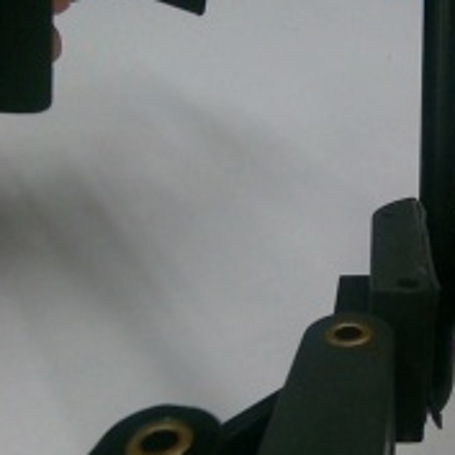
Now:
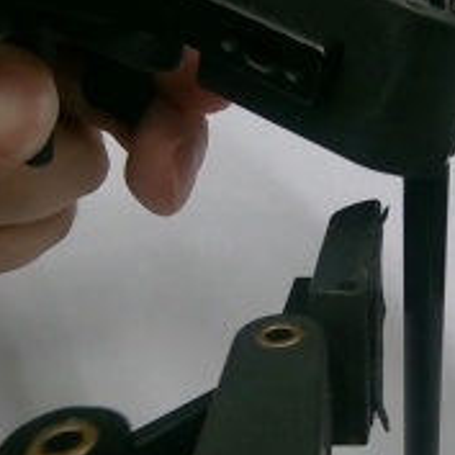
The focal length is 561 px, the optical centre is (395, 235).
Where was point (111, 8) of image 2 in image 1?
moved
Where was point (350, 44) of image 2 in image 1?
moved
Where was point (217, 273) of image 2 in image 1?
[18, 228]
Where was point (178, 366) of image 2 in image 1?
out of view
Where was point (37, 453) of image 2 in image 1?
on the gripper
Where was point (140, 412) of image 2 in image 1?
out of view
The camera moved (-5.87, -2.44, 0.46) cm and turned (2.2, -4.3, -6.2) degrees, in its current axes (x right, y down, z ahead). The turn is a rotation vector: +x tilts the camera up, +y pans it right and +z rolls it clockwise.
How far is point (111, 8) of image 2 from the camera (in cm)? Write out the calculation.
In image 1: it moved, so can't triangulate
Depth by eye ≈ 7.3 cm
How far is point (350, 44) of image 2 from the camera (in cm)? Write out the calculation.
In image 1: it moved, so can't triangulate
Depth by eye ≈ 7.4 cm
